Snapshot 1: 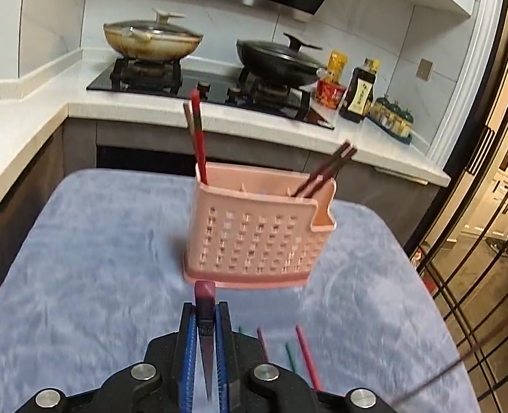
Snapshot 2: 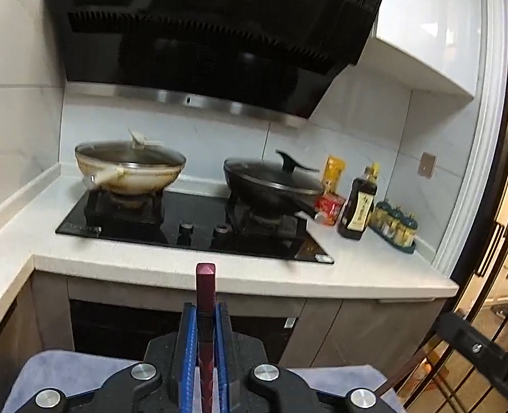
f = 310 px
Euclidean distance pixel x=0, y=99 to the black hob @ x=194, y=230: 62.1cm.
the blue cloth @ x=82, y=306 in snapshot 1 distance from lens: 31.0cm.
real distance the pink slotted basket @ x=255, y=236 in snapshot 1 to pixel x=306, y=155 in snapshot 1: 57.7cm.
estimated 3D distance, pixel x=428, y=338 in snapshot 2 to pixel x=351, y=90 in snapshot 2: 105.6cm.
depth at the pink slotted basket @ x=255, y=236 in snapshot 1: 36.9cm.
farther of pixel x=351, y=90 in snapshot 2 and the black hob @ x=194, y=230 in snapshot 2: Pixel x=351, y=90 in snapshot 2.
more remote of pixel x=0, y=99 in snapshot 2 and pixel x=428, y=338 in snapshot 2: Pixel x=428, y=338 in snapshot 2.
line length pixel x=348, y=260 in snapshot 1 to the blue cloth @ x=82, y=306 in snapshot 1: 42.2cm.
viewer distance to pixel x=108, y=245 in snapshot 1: 40.2cm.
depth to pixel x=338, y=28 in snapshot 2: 75.7cm.
